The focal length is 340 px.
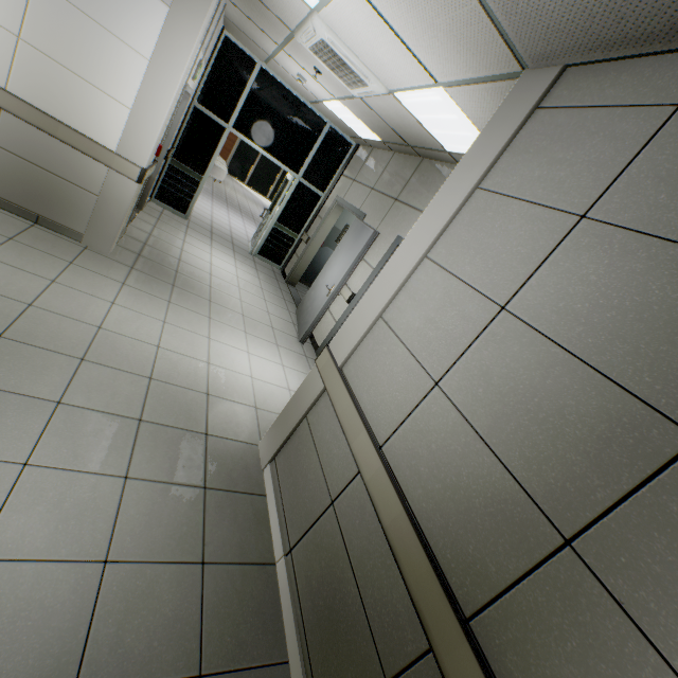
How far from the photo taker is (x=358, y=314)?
250 cm

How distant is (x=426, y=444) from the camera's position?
1.66m

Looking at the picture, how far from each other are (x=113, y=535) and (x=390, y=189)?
5.47 meters

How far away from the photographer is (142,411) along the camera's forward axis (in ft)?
8.49

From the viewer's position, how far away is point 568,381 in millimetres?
1266

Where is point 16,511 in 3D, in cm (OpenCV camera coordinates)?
(-159, 85, 167)

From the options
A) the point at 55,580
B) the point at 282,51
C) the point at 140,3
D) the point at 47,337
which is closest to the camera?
the point at 55,580

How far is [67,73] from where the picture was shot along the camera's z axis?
327 centimetres

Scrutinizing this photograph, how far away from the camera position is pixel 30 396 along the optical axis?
85.6 inches

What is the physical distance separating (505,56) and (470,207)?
92cm

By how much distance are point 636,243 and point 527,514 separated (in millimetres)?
1072

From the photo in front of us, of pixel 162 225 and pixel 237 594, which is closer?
pixel 237 594

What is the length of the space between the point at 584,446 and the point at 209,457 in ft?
7.87

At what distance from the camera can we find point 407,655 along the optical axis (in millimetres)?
1369

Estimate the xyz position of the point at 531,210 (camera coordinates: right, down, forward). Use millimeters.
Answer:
(948, -635, 1672)

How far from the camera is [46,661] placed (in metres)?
1.35

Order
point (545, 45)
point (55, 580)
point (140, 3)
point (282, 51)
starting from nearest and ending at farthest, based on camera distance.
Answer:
point (55, 580) → point (545, 45) → point (140, 3) → point (282, 51)

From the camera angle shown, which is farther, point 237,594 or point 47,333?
point 47,333

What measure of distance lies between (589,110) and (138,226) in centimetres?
588

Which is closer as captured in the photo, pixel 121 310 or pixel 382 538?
pixel 382 538

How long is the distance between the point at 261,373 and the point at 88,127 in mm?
3137

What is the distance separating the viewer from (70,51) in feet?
10.5

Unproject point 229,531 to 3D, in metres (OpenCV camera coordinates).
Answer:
(-0.72, 1.26, 2.22)
